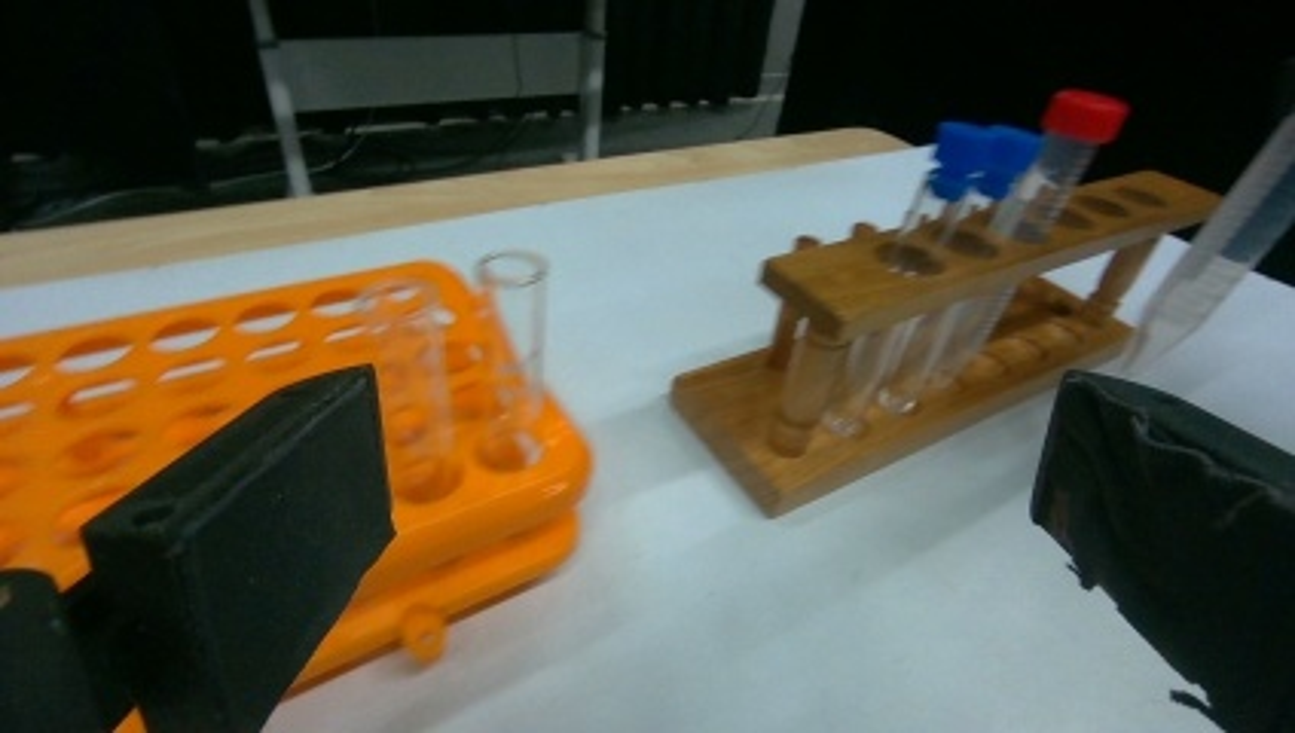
What width must the gripper clear to close on the red cap near 1085,114?
2.2 cm.
What distance is the orange plastic rack near 126,386 from the camera at?
18.7 cm.
What is the distance between the camera and the red cap near 1085,114?
20.8 cm.
What depth would a depth sensor at the camera report for the wooden test-tube stand near 752,398?
25.8 cm.
I'm wondering how far the red cap near 1085,114 is from the orange plastic rack near 126,386.
30.0 cm.
